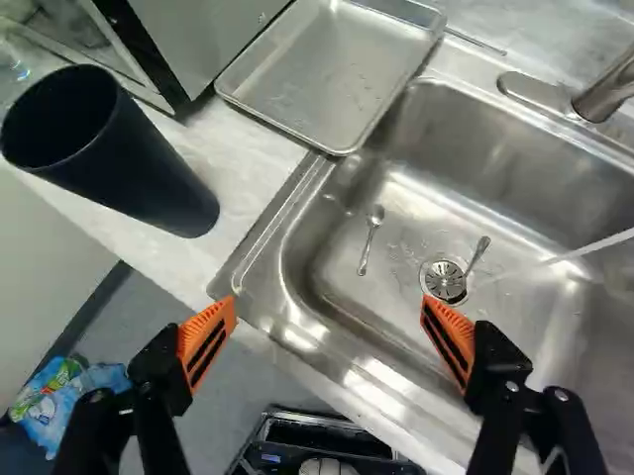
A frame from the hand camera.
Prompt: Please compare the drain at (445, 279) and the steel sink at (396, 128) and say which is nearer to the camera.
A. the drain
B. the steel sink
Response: B

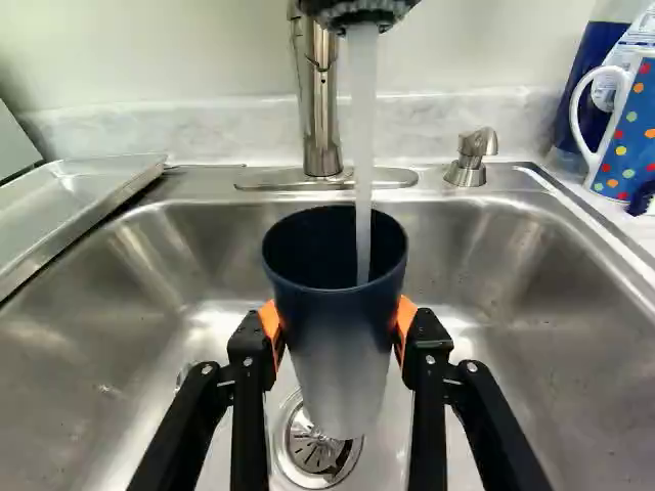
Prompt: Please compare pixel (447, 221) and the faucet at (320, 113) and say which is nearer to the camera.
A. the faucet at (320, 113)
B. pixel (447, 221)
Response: A

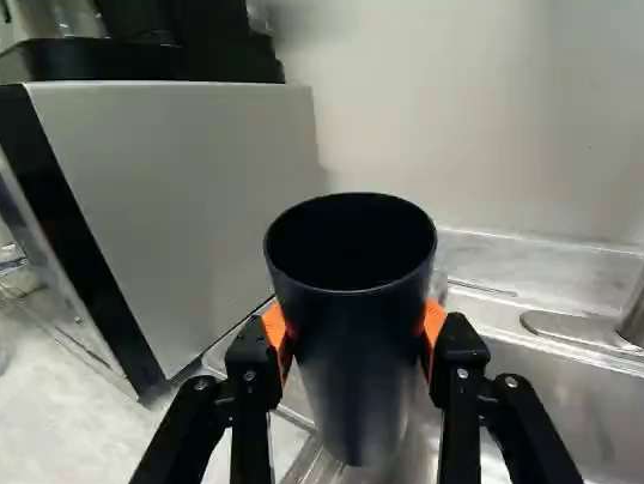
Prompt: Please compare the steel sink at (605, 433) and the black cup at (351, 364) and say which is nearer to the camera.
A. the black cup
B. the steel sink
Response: A

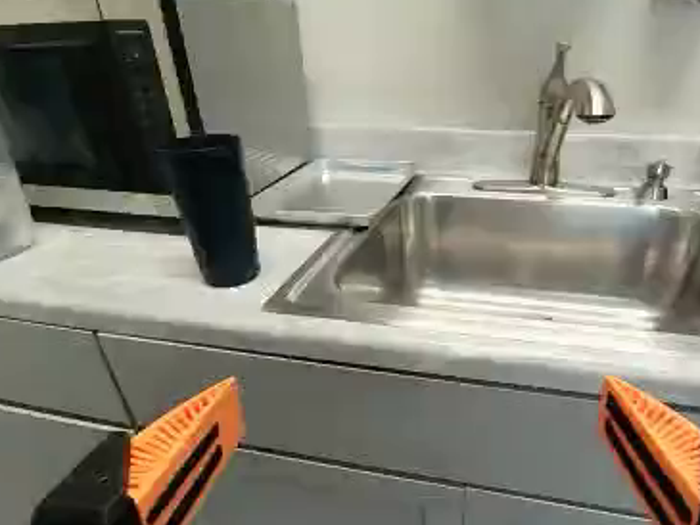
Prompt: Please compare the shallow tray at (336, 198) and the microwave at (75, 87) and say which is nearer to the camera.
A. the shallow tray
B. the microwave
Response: B

